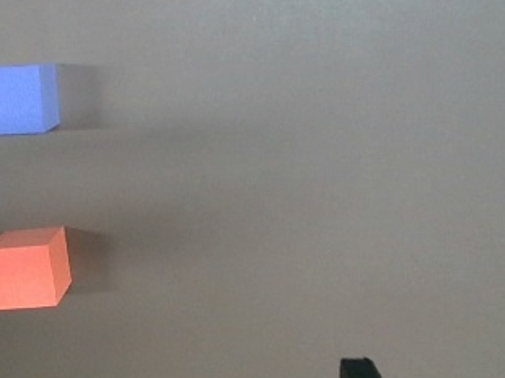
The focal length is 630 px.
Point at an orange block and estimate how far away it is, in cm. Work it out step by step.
Pixel: (26, 261)
Opposite edges: (23, 231), (32, 307)
Apparent span = √((32 - 23)² + (307 - 231)²) = 77 px
Real span ≈ 7.3 cm
Distance = focal length · real span / apparent span = 630 · 7.3 / 77 = 59.7 cm
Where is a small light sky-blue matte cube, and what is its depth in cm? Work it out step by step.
Pixel: (17, 96)
Opposite edges: (14, 67), (18, 132)
Apparent span = √((18 - 14)² + (132 - 67)²) = 65 px
Real span ≈ 5.7 cm
Distance = focal length · real span / apparent span = 630 · 5.7 / 65 = 55.2 cm
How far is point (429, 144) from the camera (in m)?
0.61
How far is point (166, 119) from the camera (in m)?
0.61
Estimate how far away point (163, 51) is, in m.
0.60
